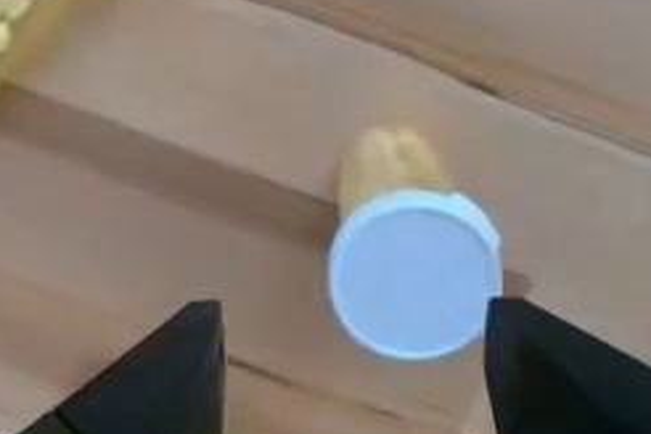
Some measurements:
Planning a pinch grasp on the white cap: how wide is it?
0.027 m.
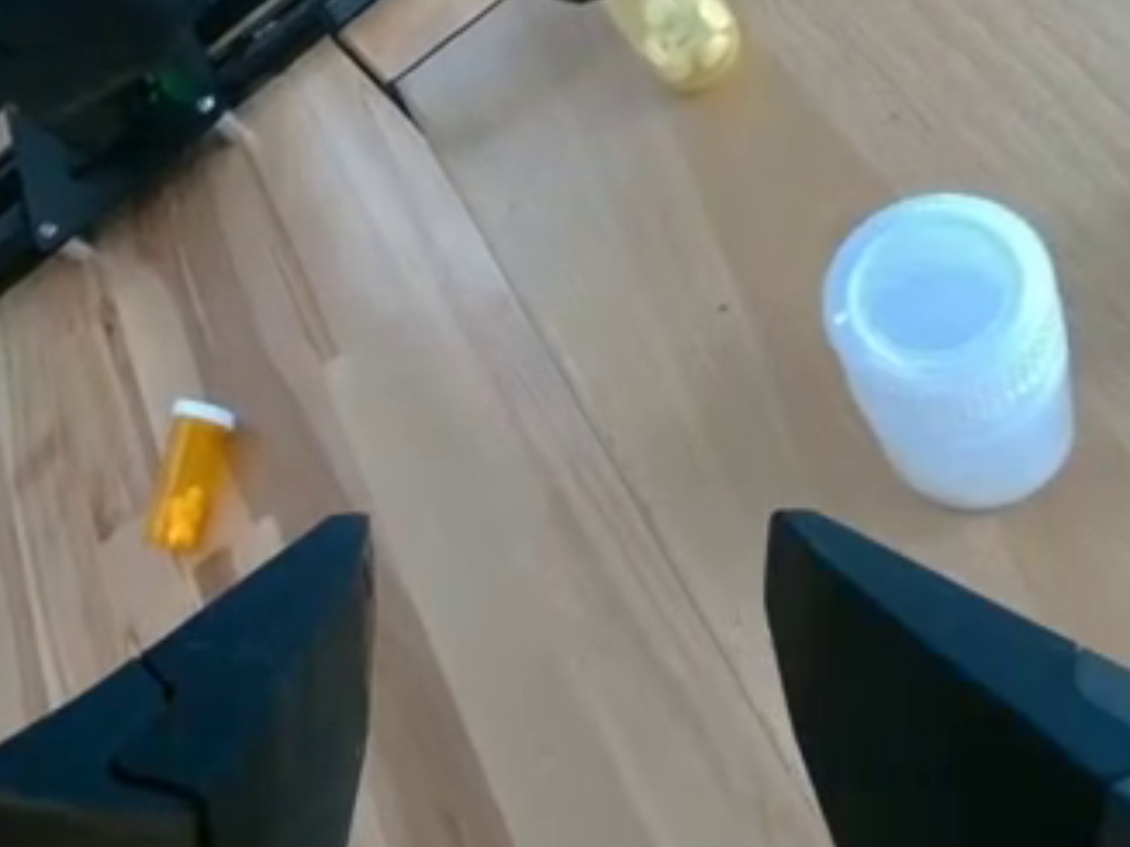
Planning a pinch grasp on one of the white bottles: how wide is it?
0.030 m.
